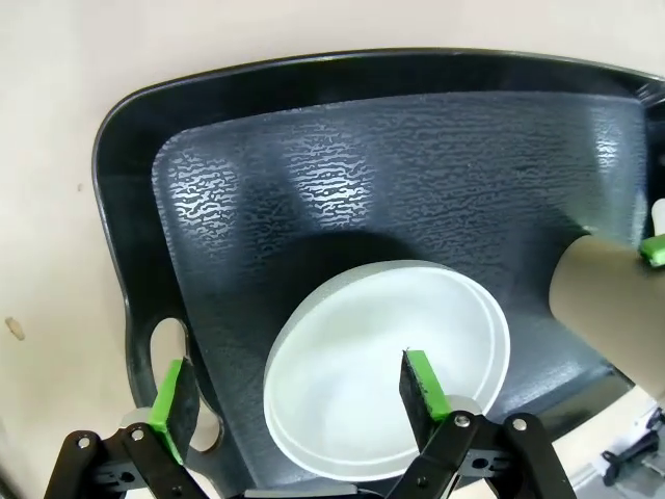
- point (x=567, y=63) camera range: 15.8 centimeters
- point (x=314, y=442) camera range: 16.7 centimeters
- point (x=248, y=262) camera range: 17.9 centimeters
